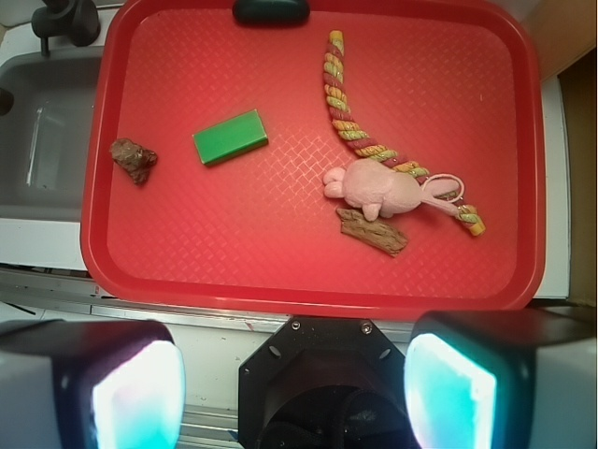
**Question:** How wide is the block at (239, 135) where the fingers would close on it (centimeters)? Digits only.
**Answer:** 3.4

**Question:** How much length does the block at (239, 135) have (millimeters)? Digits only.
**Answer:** 65

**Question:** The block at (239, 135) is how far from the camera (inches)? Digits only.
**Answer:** 11.3

